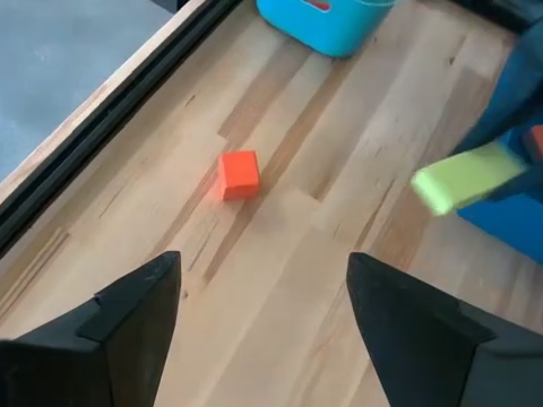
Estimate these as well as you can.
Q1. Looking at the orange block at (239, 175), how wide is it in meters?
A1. 0.031

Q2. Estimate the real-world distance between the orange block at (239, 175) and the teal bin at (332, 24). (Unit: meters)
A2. 0.175

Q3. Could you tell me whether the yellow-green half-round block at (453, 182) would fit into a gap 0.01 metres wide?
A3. nope

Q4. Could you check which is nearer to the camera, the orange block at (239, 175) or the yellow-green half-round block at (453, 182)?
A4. yellow-green half-round block

